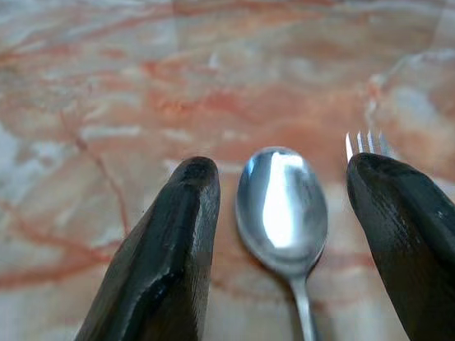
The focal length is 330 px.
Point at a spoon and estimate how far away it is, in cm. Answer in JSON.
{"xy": [281, 200], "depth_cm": 14.3}
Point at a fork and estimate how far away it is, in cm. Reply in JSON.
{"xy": [362, 142], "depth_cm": 18.4}
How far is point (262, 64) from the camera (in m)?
0.262
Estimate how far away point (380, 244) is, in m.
0.083
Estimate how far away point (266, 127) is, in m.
0.198
